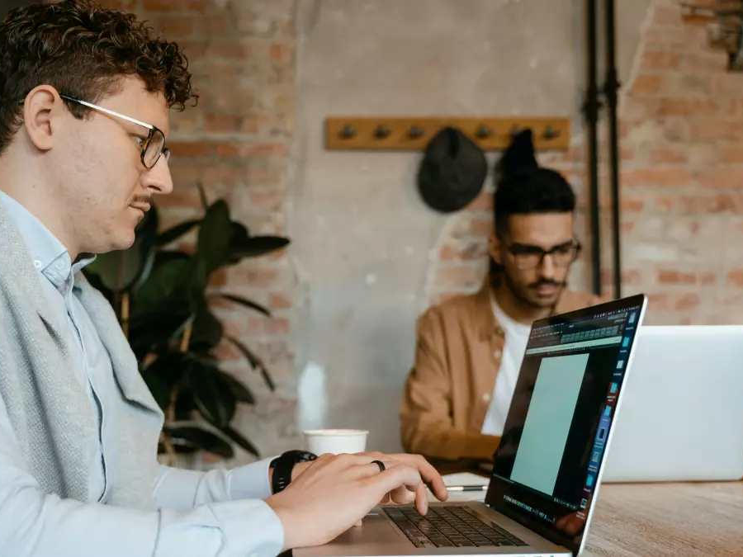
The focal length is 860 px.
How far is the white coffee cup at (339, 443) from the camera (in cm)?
151.0
